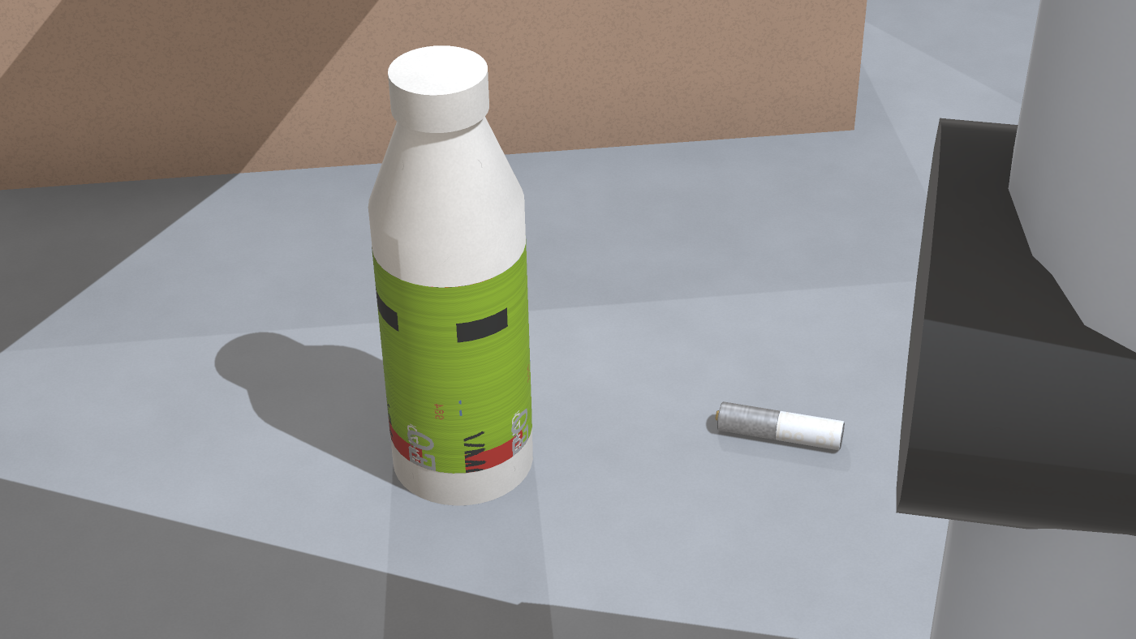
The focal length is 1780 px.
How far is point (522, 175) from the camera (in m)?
0.78
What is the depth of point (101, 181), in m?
0.78
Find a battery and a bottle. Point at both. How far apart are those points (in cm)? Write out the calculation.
Battery: pixel (780, 426), depth ≈ 62.8 cm
Bottle: pixel (451, 285), depth ≈ 55.4 cm
Gap across the image ≈ 12.1 cm
Depth gap = 62.8 − 55.4 = 7.4 cm
Distance = √(gap across the image² + depth gap²) = √(12.1² + 7.4²) = 14.2 cm
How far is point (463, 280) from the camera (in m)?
0.55
